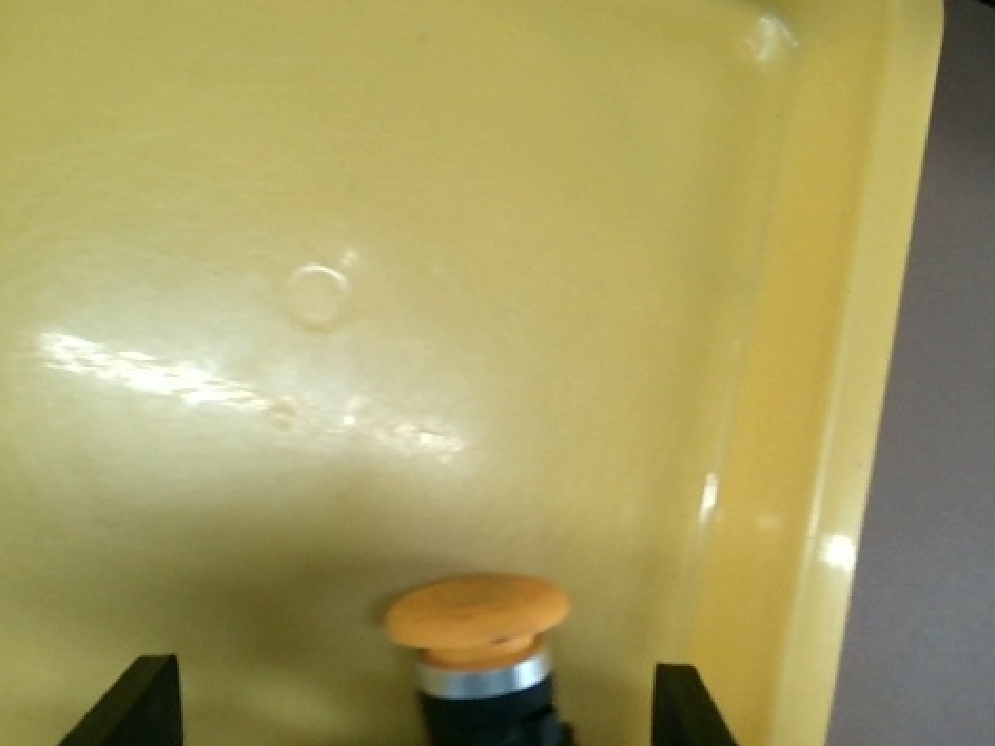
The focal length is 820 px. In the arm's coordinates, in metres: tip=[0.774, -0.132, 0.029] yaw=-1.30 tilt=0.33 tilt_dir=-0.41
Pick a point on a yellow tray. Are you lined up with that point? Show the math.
Yellow tray: at (323, 192)
Spot straight below the gripper: (417, 675)
Gap right in the image: about -0.020 m
Gap up in the image: about 0.111 m
Image right, in the arm's axes = (cos(yaw), sin(yaw)) = (cos(-1.30), sin(-1.30)) = (0.267, -0.964)
Image up, in the arm's axes = (-sin(yaw), cos(yaw)) = (0.964, 0.267)
Move = gap right * image right + gap up * image up = -0.020 * (0.267, -0.964) + 0.111 * (0.964, 0.267) = (0.102, 0.049) m
New position = tip + move = (0.774, -0.132) + (0.102, 0.049) = (0.876, -0.083) m
Distance to move = sqrt(0.102^2 + 0.049^2) = 0.113 m
Lined up (within 0.02 m)? 0.113 >= 0.02, so no
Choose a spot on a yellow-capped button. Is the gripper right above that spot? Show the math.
Yellow-capped button: at (481, 702)
Spot straight below the gripper: (417, 675)
Gap right in the image: about 0.012 m
Gap up in the image: about -0.004 m
Image right, in the arm's axes = (cos(yaw), sin(yaw)) = (cos(-1.30), sin(-1.30)) = (0.267, -0.964)
Image up, in the arm's axes = (-sin(yaw), cos(yaw)) = (0.964, 0.267)
Move = gap right * image right + gap up * image up = 0.012 * (0.267, -0.964) + (-0.004) * (0.964, 0.267) = (-0.001, -0.013) m
New position = tip + move = (0.774, -0.132) + (-0.001, -0.013) = (0.773, -0.145) m
Distance to move = sqrt((-0.001)^2 + (-0.013)^2) = 0.013 m
Lined up (within 0.02 m)? 0.013 < 0.02, so yes
